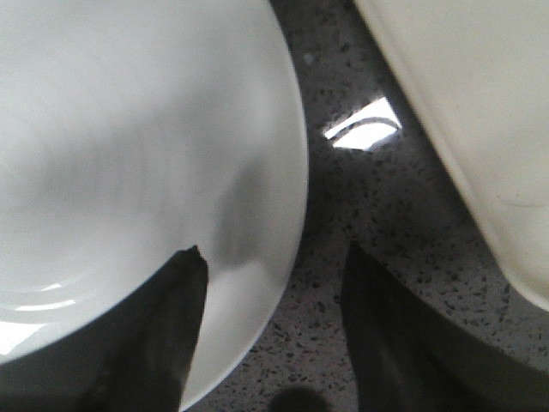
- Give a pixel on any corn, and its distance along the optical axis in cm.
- No corn visible.
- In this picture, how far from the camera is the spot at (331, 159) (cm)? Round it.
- 12 centimeters.
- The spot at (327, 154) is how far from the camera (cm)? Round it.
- 12 centimeters.
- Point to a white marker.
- Not found.
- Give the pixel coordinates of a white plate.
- (129, 154)
